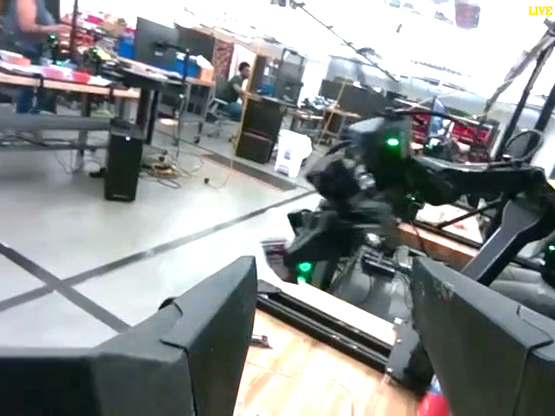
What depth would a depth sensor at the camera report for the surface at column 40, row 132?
3.56m, roughly.

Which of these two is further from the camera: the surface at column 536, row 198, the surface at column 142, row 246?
The surface at column 142, row 246 is the farther one.

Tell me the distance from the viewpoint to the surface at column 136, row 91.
About 3.89m.

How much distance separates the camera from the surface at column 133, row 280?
Close to 2.29m.

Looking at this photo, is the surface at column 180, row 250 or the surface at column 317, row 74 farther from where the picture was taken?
the surface at column 317, row 74

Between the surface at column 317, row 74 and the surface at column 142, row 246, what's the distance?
I'd say 3.63m.

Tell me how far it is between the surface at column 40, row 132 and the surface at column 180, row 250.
Around 1.93m, point to point.

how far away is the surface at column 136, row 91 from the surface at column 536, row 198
Close to 3.97m.

